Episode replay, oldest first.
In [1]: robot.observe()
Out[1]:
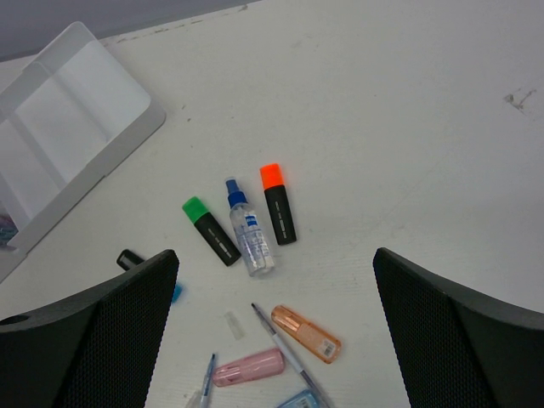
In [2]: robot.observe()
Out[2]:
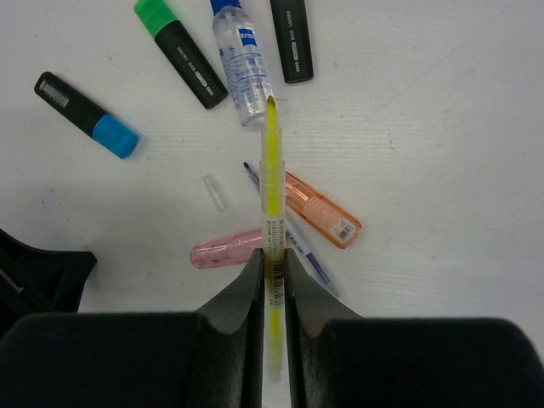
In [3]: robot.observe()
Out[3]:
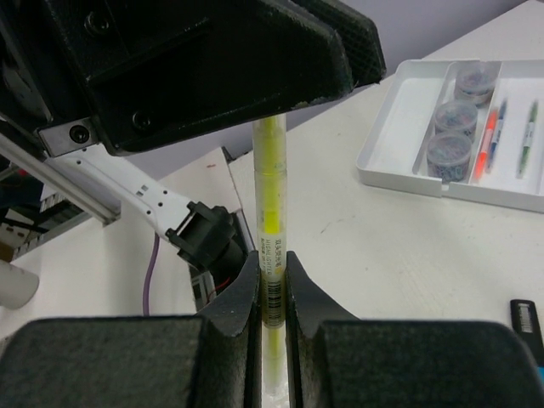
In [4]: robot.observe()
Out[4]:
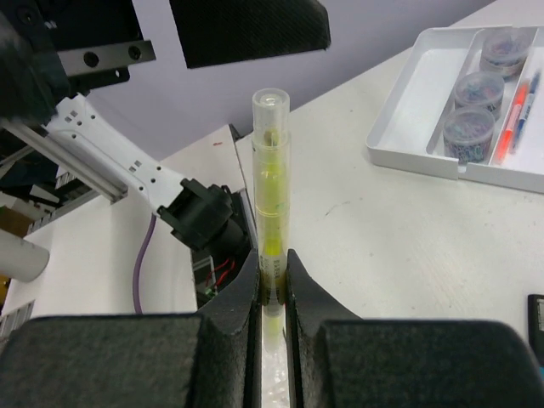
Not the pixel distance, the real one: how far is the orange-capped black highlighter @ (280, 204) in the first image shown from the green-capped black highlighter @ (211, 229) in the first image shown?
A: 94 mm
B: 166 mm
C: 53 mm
A
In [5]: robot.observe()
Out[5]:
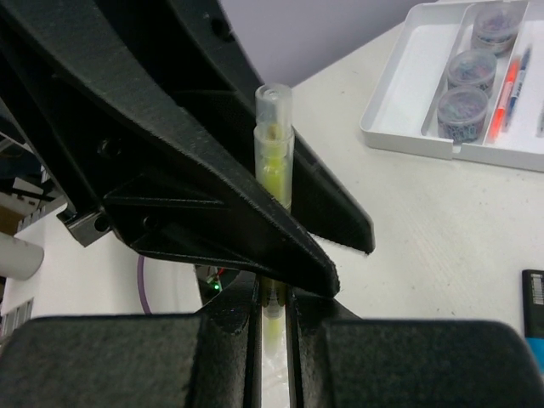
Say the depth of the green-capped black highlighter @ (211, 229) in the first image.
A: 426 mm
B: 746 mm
A
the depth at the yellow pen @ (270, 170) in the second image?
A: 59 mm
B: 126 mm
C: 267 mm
B
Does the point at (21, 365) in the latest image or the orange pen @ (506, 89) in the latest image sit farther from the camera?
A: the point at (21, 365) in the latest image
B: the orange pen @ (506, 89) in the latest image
B
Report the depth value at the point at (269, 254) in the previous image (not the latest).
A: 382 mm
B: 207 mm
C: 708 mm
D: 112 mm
D
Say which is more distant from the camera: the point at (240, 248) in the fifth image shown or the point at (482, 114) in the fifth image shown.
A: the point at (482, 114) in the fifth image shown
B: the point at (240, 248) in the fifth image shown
A
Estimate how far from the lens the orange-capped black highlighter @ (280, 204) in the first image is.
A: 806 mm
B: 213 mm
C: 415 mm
C
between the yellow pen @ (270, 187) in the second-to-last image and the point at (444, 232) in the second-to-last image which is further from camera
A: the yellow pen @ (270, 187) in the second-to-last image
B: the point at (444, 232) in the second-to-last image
B
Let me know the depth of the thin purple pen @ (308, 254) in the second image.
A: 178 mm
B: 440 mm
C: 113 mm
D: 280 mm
D
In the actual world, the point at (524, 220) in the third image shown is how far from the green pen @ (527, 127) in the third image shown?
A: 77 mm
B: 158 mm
B
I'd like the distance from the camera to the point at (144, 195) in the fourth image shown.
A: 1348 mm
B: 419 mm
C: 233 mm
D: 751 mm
B
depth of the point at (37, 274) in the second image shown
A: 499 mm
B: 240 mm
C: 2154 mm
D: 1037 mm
B
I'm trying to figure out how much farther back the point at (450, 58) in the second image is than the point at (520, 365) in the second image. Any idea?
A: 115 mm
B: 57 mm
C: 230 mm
C
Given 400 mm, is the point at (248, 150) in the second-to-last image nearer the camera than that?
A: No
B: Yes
A
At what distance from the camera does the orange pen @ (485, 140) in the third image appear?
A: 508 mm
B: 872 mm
A
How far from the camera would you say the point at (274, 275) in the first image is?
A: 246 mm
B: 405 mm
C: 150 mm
B
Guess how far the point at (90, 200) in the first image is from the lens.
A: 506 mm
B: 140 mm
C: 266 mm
A
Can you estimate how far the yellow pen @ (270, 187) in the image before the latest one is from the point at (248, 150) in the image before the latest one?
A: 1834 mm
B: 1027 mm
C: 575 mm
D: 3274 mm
C
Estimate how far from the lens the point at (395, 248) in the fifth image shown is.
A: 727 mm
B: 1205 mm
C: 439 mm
C
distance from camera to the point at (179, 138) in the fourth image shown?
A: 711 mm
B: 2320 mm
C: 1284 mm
A
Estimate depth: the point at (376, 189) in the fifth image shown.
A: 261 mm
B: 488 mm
B
